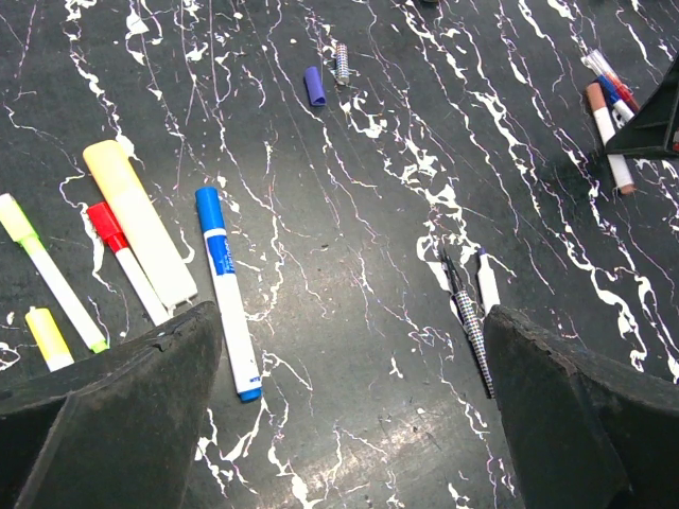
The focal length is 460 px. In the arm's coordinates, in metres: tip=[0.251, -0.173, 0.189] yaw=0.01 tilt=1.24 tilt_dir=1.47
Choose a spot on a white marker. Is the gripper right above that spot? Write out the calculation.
White marker: pixel (240, 350)
Going straight down, the gripper lands at: (276, 369)
Error right in the picture ≈ -0.025 m
Error up in the picture ≈ 0.009 m
Picture right, in the arm's axes = (cos(yaw), sin(yaw)) = (cos(0.01), sin(0.01)) = (1.000, 0.010)
Picture up, in the arm's axes = (-sin(yaw), cos(yaw)) = (-0.010, 1.000)
Move = error right × picture right + error up × picture up = -0.025 × (1.000, 0.010) + 0.009 × (-0.010, 1.000) = (-0.025, 0.009) m
Target = tip + move = (0.251, -0.173) + (-0.025, 0.009) = (0.226, -0.164) m
Length of the move = √((-0.025)² + 0.009²) = 0.027 m
Lined up (within 0.02 m)? 0.027 ≥ 0.02, so no
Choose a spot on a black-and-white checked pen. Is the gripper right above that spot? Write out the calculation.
Black-and-white checked pen: pixel (462, 299)
Going straight down, the gripper lands at: (276, 369)
Error right in the picture ≈ 0.139 m
Error up in the picture ≈ 0.056 m
Picture right, in the arm's axes = (cos(yaw), sin(yaw)) = (cos(0.01), sin(0.01)) = (1.000, 0.010)
Picture up, in the arm's axes = (-sin(yaw), cos(yaw)) = (-0.010, 1.000)
Move = error right × picture right + error up × picture up = 0.139 × (1.000, 0.010) + 0.056 × (-0.010, 1.000) = (0.138, 0.057) m
Target = tip + move = (0.251, -0.173) + (0.138, 0.057) = (0.389, -0.116) m
Length of the move = √(0.138² + 0.057²) = 0.149 m
Lined up (within 0.02 m)? 0.149 ≥ 0.02, so no
